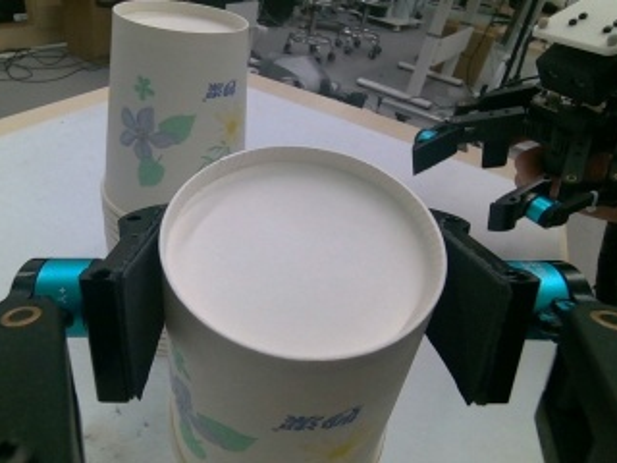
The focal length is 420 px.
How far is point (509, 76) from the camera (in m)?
1.673
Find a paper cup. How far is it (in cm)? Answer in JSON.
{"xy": [178, 76], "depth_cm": 15.2}
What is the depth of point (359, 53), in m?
3.399
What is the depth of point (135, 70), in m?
0.154
